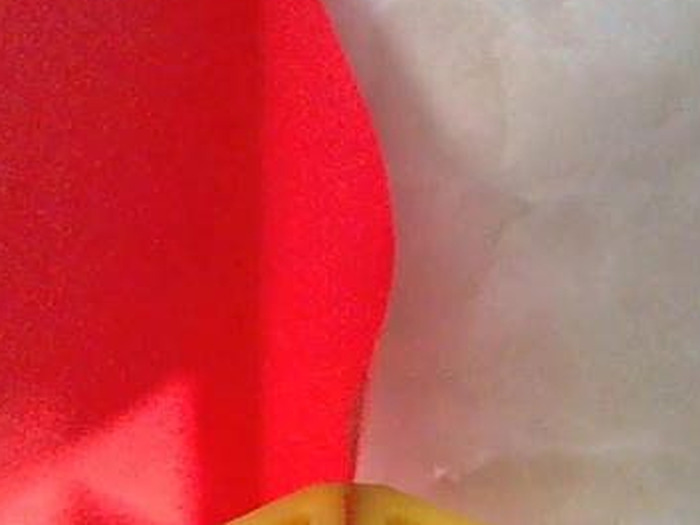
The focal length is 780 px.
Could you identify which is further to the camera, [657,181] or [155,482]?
[155,482]

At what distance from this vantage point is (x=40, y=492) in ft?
0.344

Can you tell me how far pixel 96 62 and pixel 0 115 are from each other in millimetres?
14

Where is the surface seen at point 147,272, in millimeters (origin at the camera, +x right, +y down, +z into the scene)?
(-28, 1, 106)

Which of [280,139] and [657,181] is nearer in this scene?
[657,181]

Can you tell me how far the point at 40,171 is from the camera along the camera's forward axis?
101 millimetres

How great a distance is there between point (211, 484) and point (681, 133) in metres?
0.077

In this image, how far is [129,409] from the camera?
107mm

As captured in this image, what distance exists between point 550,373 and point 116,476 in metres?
0.060

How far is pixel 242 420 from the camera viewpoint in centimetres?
11.2

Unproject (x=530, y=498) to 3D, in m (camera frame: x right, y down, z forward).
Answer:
(0.022, 0.028, 0.095)

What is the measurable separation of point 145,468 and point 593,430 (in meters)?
0.060

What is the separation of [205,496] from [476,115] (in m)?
0.065

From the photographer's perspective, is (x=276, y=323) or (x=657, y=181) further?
(x=276, y=323)

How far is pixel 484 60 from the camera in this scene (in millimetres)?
95

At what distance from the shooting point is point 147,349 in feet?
0.351

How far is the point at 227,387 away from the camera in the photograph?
111 mm

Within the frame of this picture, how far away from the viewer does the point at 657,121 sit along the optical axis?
83 mm

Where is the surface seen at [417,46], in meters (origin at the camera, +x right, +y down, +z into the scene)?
(0.009, -0.028, 0.101)

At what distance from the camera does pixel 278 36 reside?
108 mm
